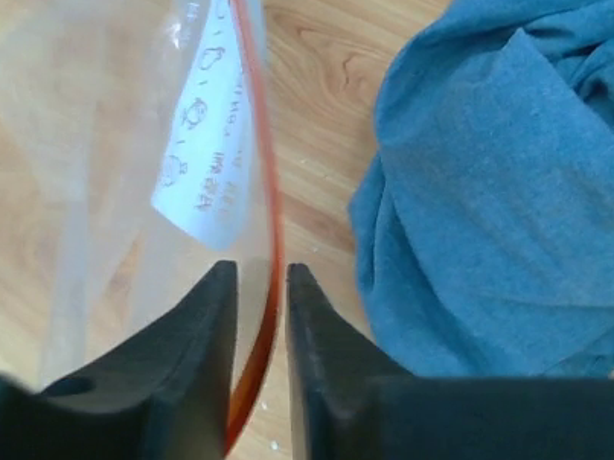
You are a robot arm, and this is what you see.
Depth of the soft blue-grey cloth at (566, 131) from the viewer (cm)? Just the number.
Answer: 20.8
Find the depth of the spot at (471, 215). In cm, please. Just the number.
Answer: 25.6
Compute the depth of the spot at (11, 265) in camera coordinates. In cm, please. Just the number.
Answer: 37.4
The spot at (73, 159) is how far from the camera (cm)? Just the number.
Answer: 39.0
